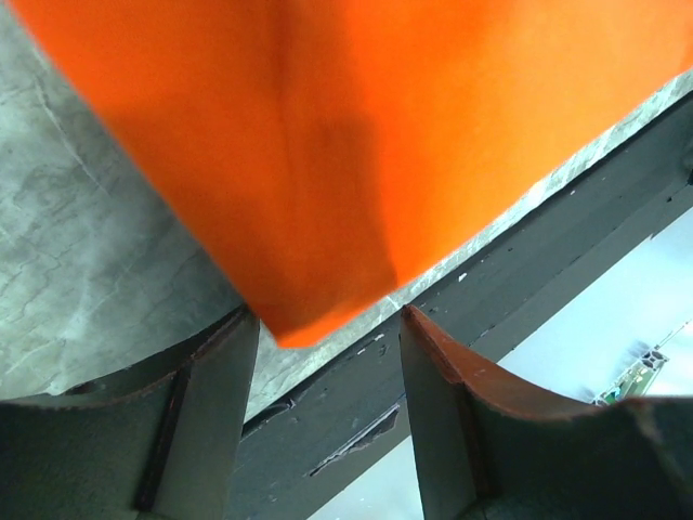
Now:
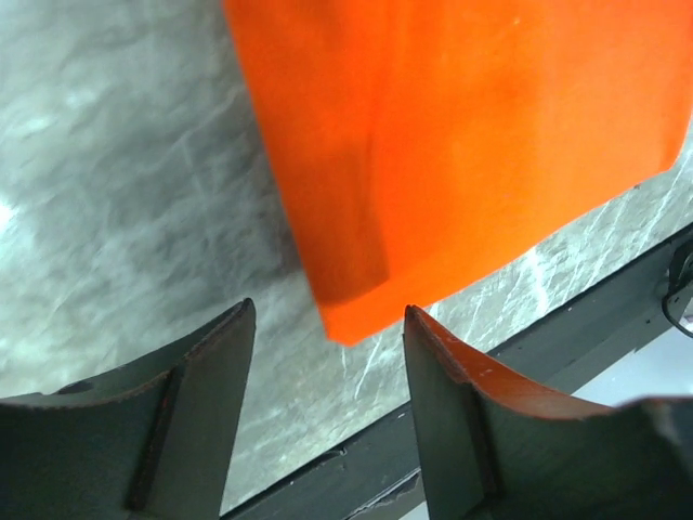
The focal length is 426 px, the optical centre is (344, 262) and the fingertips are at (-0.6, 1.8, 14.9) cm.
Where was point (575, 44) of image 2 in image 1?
out of view
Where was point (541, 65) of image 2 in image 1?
out of view
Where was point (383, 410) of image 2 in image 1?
[335, 348]
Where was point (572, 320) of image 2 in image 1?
[575, 206]
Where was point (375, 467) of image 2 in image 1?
[340, 412]
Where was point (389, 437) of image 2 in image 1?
[350, 377]
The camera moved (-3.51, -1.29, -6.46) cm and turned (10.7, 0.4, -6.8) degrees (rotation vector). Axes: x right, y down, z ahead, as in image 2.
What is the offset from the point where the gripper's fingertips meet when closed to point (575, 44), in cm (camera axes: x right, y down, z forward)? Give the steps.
In image 1: out of view, so can't triangulate
Estimated depth ≈ 17.3 cm
Right of the camera ≈ 9.5 cm
Down from the camera ≈ -9.0 cm
Offset = (right, down, depth) - fingertips = (9.5, -9.0, 17.3) - (-0.6, 1.8, 14.9) = (10.1, -10.8, 2.4) cm
Between the fingers? no
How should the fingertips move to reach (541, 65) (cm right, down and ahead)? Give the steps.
In image 1: out of view, so can't triangulate
Estimated depth ≈ 16.9 cm
Right of the camera = (x - centre x) × depth / focal length = (541 - 344) × 16.9 / 426 = 7.8 cm
Down from the camera = (y - centre y) × depth / focal length = (65 - 262) × 16.9 / 426 = -7.8 cm
Offset = (right, down, depth) - fingertips = (7.8, -7.8, 16.9) - (-0.6, 1.8, 14.9) = (8.4, -9.6, 2.0) cm
Between the fingers? no
